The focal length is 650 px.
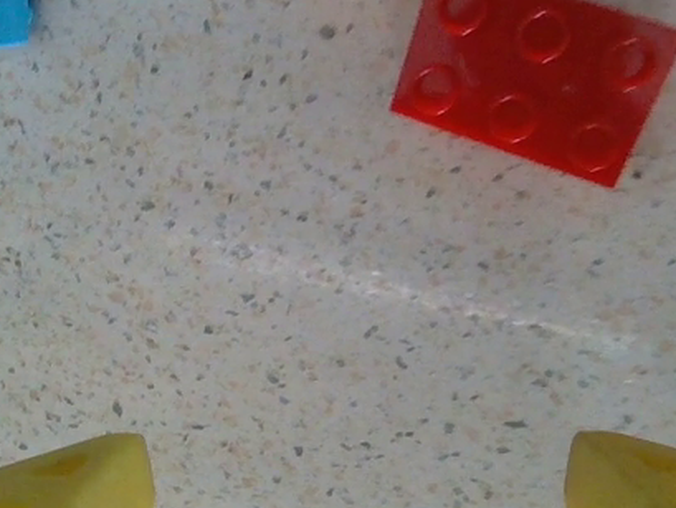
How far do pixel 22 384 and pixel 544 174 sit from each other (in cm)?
18.2

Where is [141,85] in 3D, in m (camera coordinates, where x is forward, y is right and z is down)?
(0.168, -0.051, -0.044)

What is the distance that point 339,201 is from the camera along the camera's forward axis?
0.16 meters

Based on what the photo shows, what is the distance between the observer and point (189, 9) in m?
0.16

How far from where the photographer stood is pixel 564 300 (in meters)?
0.16

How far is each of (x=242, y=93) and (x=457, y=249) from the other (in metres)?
0.07

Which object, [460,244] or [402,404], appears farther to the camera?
[402,404]

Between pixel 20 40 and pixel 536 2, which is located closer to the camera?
pixel 536 2

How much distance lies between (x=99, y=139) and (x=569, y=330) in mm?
133

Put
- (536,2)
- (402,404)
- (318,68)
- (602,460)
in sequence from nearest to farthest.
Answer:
(602,460) < (536,2) < (318,68) < (402,404)

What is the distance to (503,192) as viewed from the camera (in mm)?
151

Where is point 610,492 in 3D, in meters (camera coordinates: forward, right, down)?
(0.080, 0.034, 0.029)

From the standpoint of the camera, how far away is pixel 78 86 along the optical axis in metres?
0.17

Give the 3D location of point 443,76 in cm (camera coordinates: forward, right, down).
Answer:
(12.3, 2.0, -3.4)

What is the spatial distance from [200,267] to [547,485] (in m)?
0.11

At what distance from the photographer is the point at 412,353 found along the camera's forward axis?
173 mm

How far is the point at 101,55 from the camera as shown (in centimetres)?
16.8

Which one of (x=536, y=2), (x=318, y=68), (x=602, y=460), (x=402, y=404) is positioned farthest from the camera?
(x=402, y=404)

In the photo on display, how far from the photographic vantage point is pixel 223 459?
0.21 m

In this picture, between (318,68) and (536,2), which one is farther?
(318,68)

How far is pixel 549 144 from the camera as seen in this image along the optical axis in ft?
0.40

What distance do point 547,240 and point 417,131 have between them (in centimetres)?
4.0
